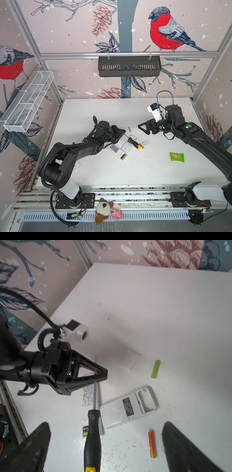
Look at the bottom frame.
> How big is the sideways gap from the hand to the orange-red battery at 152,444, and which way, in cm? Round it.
9 centimeters to the right
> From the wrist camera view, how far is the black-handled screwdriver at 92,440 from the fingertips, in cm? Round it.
about 12 centimeters
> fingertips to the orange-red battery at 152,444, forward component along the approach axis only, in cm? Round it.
about 10 centimeters
